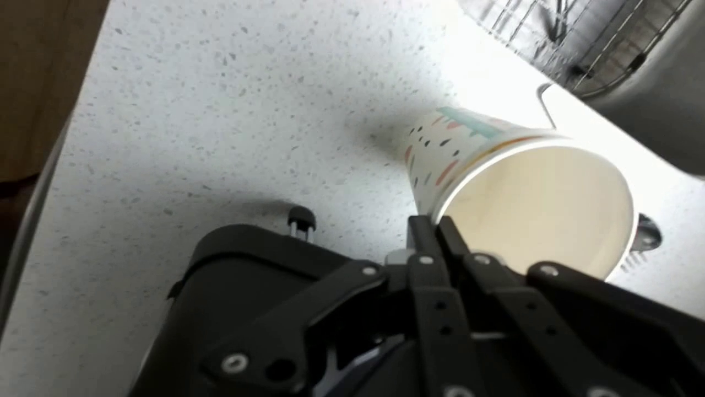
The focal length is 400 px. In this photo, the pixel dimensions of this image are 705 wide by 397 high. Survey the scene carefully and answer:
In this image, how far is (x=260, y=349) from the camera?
0.289 ft

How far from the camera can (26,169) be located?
1204mm

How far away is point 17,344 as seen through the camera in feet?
1.052

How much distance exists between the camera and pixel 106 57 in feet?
0.778

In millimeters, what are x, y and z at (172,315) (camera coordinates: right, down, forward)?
(-82, 52, 181)

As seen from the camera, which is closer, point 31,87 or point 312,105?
point 312,105

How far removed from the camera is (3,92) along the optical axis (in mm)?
1107

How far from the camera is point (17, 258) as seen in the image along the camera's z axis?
14.40 inches

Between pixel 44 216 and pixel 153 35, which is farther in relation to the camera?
pixel 44 216

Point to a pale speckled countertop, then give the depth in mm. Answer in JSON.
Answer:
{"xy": [248, 111], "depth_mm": 259}

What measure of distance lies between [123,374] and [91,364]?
0.026 metres

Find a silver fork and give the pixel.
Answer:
(634, 262)

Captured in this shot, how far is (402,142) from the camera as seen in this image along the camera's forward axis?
28.0 cm

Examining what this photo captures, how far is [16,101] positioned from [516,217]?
1394mm

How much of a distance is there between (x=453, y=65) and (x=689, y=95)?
35.7 centimetres

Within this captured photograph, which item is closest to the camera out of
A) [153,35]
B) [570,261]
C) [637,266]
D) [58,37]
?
[570,261]

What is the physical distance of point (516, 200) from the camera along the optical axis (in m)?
0.217

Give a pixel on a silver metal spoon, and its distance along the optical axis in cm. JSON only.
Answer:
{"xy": [646, 234], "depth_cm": 30.8}

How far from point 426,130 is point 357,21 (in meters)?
0.079

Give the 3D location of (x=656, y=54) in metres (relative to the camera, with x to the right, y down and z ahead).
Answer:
(0.364, -0.176, 0.490)
